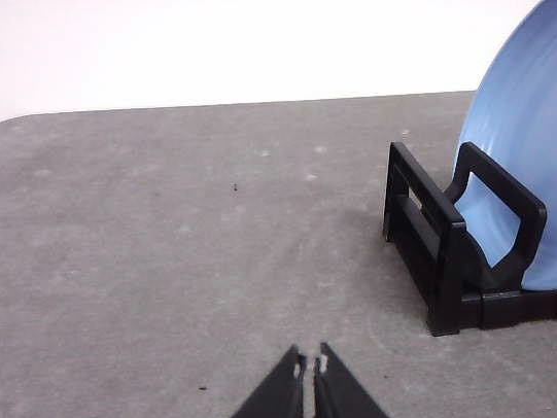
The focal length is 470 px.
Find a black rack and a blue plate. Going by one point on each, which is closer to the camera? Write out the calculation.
Black rack: pixel (467, 293), depth ≈ 28.5 cm
Blue plate: pixel (546, 113), depth ≈ 32.8 cm
Comparison: 28.5 < 32.8
Answer: black rack
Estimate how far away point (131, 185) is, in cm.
47.7
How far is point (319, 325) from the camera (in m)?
0.298
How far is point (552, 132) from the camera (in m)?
0.321
